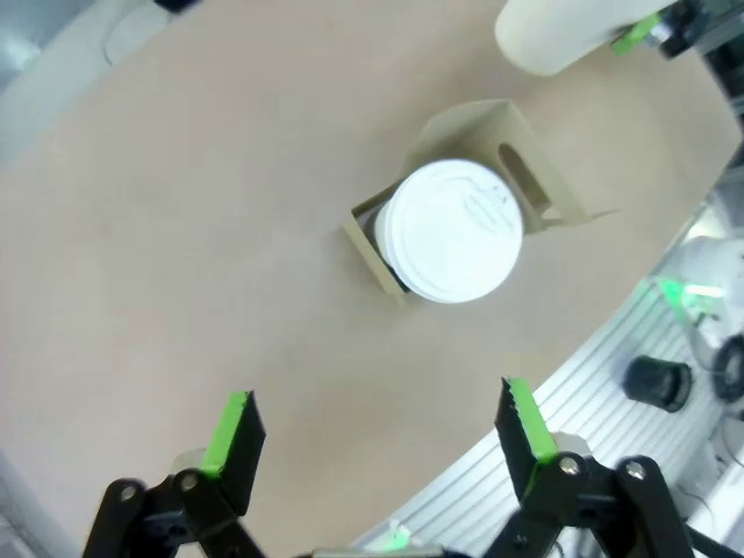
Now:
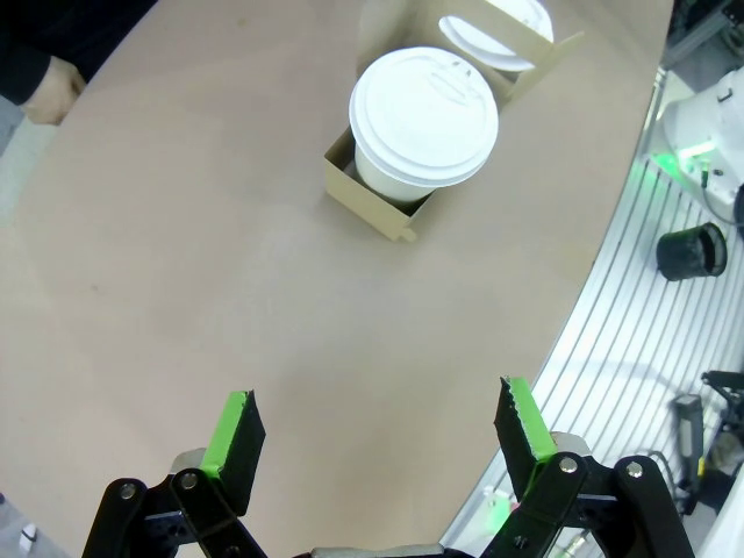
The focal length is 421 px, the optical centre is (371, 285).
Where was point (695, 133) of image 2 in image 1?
[709, 274]
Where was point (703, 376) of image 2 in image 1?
hidden
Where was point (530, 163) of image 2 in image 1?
[542, 260]
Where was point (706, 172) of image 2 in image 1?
[703, 313]
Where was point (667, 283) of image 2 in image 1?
[625, 399]
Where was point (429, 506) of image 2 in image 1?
[337, 523]
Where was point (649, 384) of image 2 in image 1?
hidden
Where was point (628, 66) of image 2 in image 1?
[671, 198]
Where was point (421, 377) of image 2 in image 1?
[371, 414]
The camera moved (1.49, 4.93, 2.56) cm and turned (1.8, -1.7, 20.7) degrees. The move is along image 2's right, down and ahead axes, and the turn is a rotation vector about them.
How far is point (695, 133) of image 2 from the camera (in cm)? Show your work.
Same point in image 1: (709, 274)
Lens distortion: too large to triangulate
Estimated depth ~ 55.2 cm
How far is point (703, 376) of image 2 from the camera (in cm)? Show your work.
Same point in image 1: hidden, so can't triangulate
Estimated depth ~ 47.8 cm
